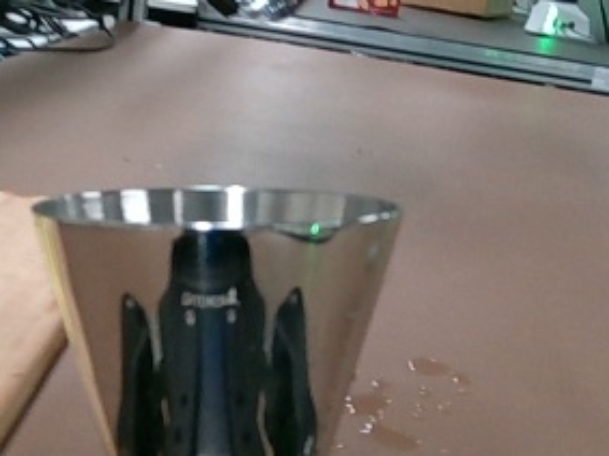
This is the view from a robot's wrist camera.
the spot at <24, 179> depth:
0.574 meters.
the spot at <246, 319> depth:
0.104 meters.
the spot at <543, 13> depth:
2.569 meters.
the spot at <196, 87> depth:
0.986 meters.
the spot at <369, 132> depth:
0.887 meters.
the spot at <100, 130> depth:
0.731 meters.
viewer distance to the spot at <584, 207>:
0.728 meters.
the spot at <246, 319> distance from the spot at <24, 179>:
0.507 meters.
